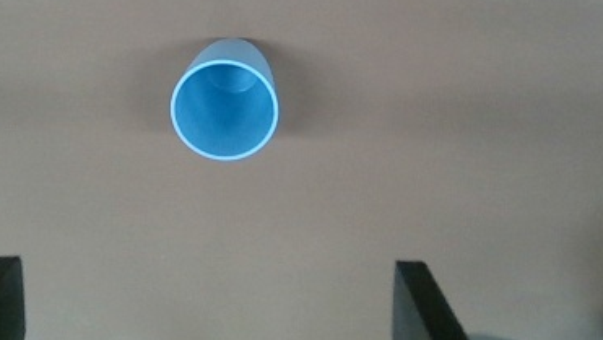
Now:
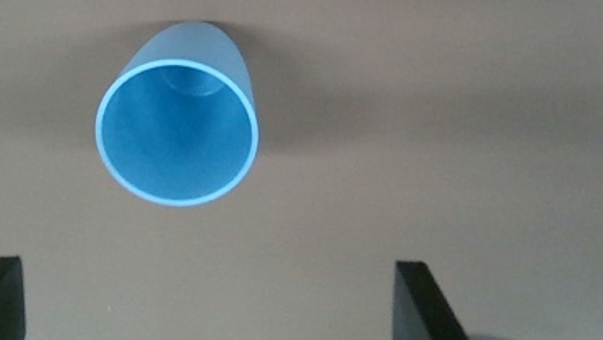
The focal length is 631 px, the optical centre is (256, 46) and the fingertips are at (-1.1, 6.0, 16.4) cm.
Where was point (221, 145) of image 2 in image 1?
[252, 124]
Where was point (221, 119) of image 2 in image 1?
[252, 107]
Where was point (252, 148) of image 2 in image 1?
[273, 124]
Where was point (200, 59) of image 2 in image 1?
[241, 60]
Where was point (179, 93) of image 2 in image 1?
[222, 90]
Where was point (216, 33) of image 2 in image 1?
[250, 46]
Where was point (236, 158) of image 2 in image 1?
[262, 132]
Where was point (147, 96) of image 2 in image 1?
[200, 91]
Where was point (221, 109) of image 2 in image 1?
[253, 100]
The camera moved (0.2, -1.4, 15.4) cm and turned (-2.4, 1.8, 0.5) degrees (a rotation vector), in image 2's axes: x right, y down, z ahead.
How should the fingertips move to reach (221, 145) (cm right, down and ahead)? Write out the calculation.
In image 1: (252, 124)
Lens distortion: small
Without the rotation = (252, 124) rotated by (2.4, -1.8, -0.5) degrees = (233, 97)
Disparity in y = 97 - 145 = -48 px
Pixels from centre = 97 - 46 = 51 px
Depth = (focal length × move down - pixels from centre × move ahead) / disparity = (631 × (-1.4) - 51 × 15.4) / (-48) = (-883.4 - 785.4) / (-48) = -1668.8 / (-48) = 34.8 cm
Right of the camera = (x - centre x) × depth / focal length = (221 - 256) × 34.8 / 631 = -1.9 cm
Down from the camera = (y - centre y) × depth / focal length = (145 - 46) × 34.8 / 631 = 5.5 cm
From the fingertips = (right, down, depth) - fingertips = (-1.9, 5.5, 34.8) - (-1.1, 6.0, 16.4) = (-0.8, -0.5, 18.4) cm
Would closing now pinch that exact spot? no
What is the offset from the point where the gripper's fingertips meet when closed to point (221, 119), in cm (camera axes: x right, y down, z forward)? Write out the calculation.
In image 1: (252, 107)
Lens distortion: small
Without the rotation = (252, 107) rotated by (2.4, -1.8, -0.5) degrees = (233, 81)
Disparity in y = 81 - 119 = -38 px
Pixels from centre = 81 - 46 = 35 px
Depth = (focal length × move down - pixels from centre × move ahead) / disparity = (631 × (-1.4) - 35 × 15.4) / (-38) = (-883.4 - 539) / (-38) = -1422.4 / (-38) = 37.4 cm
Right of the camera = (x - centre x) × depth / focal length = (221 - 256) × 37.4 / 631 = -2.1 cm
Down from the camera = (y - centre y) × depth / focal length = (119 - 46) × 37.4 / 631 = 4.3 cm
From the fingertips = (right, down, depth) - fingertips = (-2.1, 4.3, 37.4) - (-1.1, 6.0, 16.4) = (-1.0, -1.7, 21.0) cm
Would closing now pinch that exact spot? no
